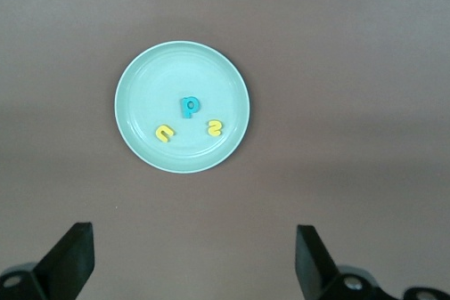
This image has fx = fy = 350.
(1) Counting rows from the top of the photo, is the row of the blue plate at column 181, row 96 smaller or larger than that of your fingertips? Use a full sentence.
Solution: The row number is smaller for the blue plate at column 181, row 96.
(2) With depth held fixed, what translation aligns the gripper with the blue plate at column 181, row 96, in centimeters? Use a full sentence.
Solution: To aim the arm at the blue plate, jog it 4.5 centimetres to the left and 3.4 centimetres up.
